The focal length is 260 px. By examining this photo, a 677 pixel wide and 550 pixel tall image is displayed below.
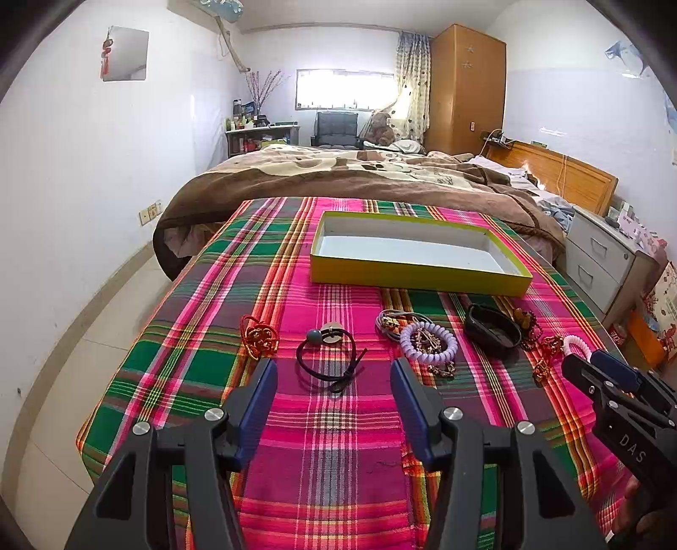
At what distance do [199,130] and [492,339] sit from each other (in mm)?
2474

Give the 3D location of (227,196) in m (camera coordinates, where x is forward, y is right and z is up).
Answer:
(0.769, -0.362, 0.332)

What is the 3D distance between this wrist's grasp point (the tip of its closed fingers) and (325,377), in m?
0.06

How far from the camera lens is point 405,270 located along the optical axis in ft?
0.87

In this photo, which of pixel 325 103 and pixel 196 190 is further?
pixel 325 103

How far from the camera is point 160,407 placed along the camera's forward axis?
0.481ft

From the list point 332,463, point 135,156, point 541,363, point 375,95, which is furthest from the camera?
point 375,95

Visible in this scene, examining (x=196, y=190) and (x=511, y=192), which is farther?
(x=511, y=192)

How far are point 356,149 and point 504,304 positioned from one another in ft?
8.33

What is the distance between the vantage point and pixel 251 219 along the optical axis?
1.382 feet

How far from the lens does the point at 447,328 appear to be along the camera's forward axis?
23.3 cm

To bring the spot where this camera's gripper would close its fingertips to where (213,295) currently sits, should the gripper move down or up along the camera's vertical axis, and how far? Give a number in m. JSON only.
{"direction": "up", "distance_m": 0.035}

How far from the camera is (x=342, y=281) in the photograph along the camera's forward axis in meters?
0.28

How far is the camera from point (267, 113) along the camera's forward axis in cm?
239.4

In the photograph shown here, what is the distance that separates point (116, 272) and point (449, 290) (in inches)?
62.27

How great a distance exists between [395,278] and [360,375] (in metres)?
0.12

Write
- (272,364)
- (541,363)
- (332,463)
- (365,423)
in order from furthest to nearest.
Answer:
(541,363) > (365,423) > (332,463) > (272,364)

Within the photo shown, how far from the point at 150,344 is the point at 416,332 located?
242mm

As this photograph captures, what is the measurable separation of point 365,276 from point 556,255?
1.13 metres

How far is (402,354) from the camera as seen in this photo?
207 mm

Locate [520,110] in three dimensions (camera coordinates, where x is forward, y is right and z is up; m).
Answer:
(1.392, 1.620, 1.629)

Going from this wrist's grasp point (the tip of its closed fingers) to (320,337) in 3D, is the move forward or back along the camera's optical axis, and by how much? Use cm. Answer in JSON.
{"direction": "forward", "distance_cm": 8.0}

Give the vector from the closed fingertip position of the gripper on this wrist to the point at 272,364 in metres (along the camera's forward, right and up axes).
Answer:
(-0.019, -0.028, 0.004)

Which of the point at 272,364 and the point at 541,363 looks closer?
the point at 272,364

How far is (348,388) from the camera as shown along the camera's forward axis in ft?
0.59

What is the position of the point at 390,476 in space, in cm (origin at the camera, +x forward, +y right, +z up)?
(12.6, 3.3, -10.8)

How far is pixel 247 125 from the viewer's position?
2.24 metres
